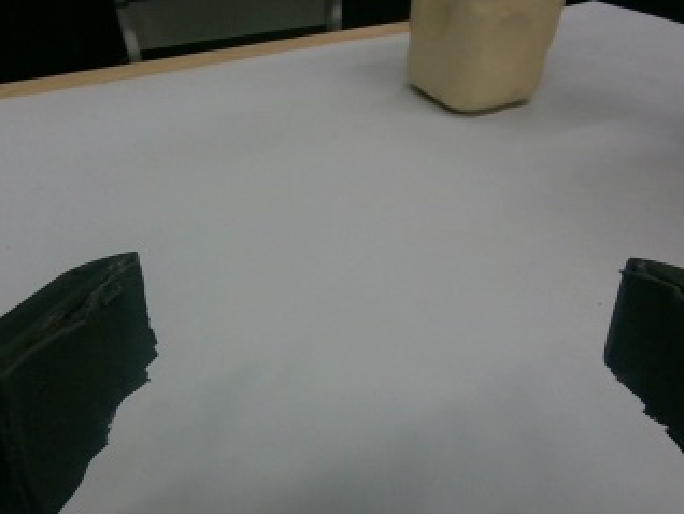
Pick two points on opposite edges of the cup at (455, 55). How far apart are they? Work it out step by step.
True span ≈ 9.7 cm
Edges: (407, 55), (545, 55)
Apparent span = 545 - 407 = 138 px
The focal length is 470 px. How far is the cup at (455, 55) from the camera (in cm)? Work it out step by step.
Depth = focal length · true span / apparent span = 470 · 9.7 / 138 = 33.0 cm
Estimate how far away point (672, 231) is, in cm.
24.0
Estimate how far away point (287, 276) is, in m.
0.211
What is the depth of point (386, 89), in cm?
37.5
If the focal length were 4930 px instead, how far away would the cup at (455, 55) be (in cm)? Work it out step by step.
Depth = focal length · true span / apparent span = 4930 · 9.7 / 138 = 346.5 cm
